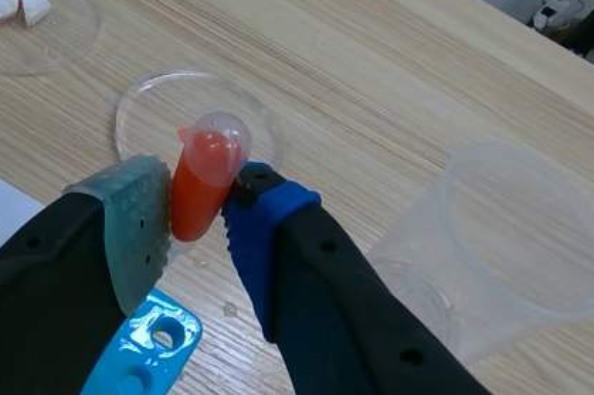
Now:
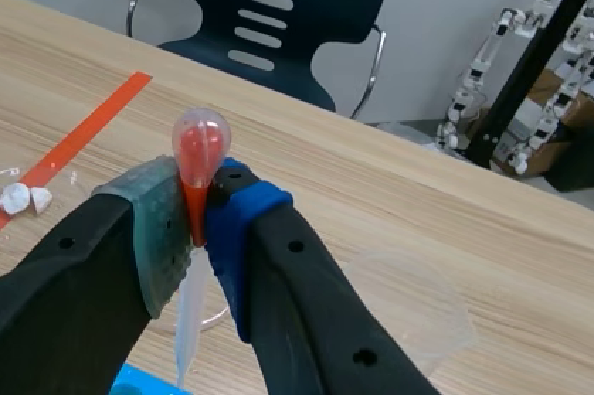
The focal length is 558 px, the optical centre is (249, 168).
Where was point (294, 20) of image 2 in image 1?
out of view
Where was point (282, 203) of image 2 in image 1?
on the gripper
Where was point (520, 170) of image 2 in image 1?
out of view
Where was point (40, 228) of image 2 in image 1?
[29, 44]
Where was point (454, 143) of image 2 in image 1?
hidden
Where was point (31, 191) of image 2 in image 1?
out of view
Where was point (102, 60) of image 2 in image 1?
out of view
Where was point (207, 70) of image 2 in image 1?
out of view
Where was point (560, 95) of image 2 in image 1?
out of view
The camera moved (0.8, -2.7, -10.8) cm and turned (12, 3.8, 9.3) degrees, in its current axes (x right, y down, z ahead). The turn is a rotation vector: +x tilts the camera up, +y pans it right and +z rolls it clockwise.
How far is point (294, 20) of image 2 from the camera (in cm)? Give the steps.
In image 1: out of view, so can't triangulate
Depth ≈ 114.3 cm
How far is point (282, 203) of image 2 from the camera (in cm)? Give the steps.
In image 1: it moves with the camera, so can't triangulate
Depth ≈ 9.9 cm
